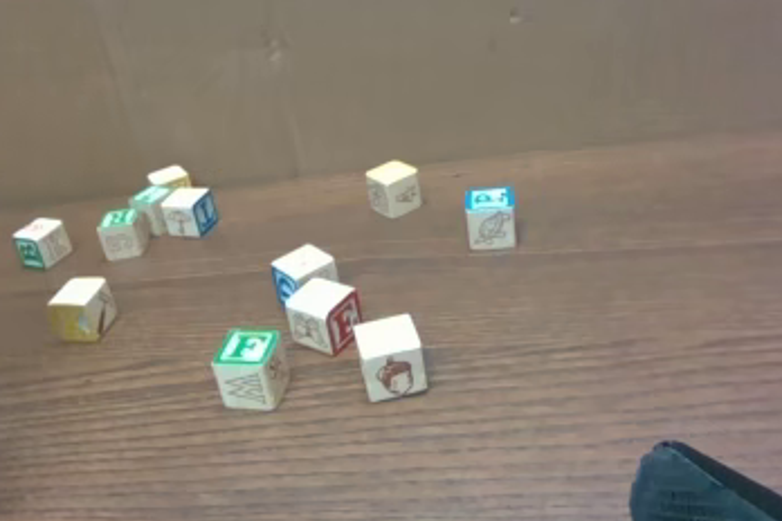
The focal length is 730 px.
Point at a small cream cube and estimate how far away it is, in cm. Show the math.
Pixel: (392, 180)
Edges: (389, 161), (398, 217)
Size in the image = sqrt((398 - 389)**2 + (217 - 161)**2) = 57 px
Real size ~ 4.2 cm
Depth = focal length * real size / size in the image = 730 * 4.2 / 57 = 53.8 cm
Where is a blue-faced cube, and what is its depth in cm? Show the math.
Pixel: (486, 200)
Edges: (490, 187), (490, 248)
Size in the image = 248 - 187 = 61 px
Real size ~ 4.0 cm
Depth = focal length * real size / size in the image = 730 * 4.0 / 61 = 47.9 cm
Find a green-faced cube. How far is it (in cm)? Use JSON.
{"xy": [122, 225], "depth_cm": 57.0}
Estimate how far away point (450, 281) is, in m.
0.459
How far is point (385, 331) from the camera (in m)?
0.377
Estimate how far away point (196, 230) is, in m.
0.584
